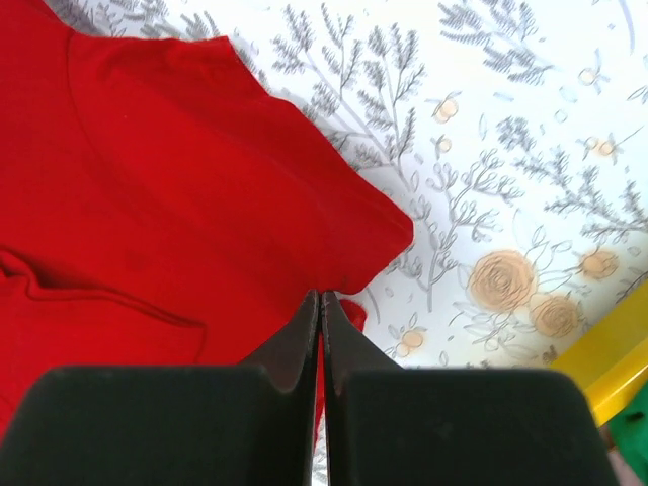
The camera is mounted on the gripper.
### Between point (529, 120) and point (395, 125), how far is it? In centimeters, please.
The distance is about 7.4 cm.

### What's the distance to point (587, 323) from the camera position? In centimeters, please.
It's 24.2 cm away.

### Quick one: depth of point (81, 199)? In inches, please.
Point (81, 199) sits about 10.2 in away.

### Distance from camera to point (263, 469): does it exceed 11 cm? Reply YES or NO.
NO

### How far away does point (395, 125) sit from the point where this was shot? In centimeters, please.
Maybe 22.6 cm.

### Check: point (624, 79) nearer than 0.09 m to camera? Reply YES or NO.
NO

